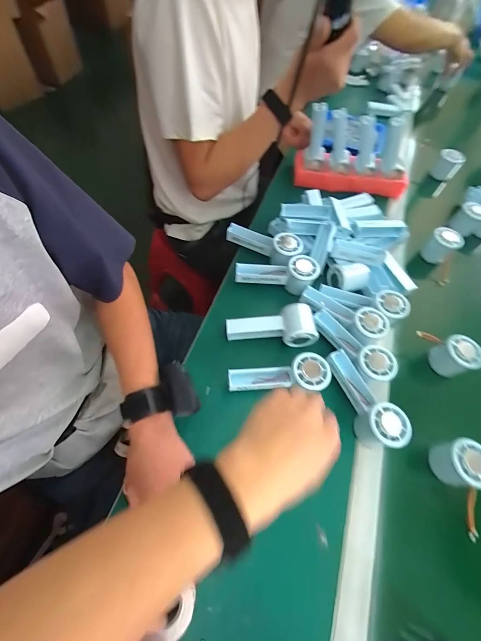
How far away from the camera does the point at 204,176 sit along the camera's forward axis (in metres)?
0.560

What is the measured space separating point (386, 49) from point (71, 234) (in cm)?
128.9

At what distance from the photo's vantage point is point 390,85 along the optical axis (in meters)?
1.065

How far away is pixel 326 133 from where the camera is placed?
85.6cm

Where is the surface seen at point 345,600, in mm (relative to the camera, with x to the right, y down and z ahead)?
(125, 334, 335)

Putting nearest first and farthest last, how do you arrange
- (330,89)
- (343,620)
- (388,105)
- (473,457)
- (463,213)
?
1. (343,620)
2. (473,457)
3. (330,89)
4. (463,213)
5. (388,105)

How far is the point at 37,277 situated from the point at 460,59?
1.639 m

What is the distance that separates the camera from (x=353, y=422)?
17.56 inches

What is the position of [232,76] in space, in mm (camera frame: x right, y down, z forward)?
(-15, -435, 501)

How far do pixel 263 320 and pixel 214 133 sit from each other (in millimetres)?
357

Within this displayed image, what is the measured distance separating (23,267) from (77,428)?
0.262 meters

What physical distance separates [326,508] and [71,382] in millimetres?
384

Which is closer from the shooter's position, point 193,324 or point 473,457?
point 473,457

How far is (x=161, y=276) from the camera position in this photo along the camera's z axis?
40.56 inches

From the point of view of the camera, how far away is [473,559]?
529mm

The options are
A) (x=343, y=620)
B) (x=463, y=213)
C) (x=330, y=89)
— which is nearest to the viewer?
(x=343, y=620)

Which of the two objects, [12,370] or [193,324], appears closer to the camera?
[12,370]

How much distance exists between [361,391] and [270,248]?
0.313 meters

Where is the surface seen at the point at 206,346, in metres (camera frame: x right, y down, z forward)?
(-0.060, 0.046, 0.493)

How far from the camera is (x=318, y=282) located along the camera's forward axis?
20.84 inches

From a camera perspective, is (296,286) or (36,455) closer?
(36,455)

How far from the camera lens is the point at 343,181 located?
70.7cm

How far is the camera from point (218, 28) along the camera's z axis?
1.443 feet
